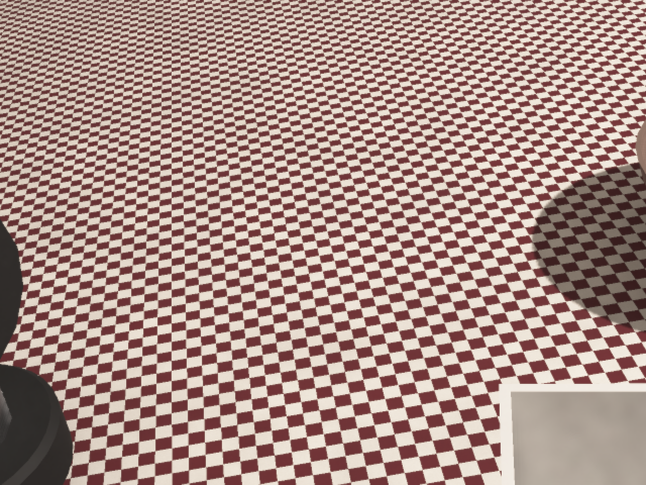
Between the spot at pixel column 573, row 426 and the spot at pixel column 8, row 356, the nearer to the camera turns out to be the spot at pixel column 573, row 426.
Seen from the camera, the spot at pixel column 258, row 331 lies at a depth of 62.4 cm.
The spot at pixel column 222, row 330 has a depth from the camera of 62.9 cm.
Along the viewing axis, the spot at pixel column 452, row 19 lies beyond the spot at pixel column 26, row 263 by 26.8 cm.
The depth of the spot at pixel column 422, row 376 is 57.3 cm.
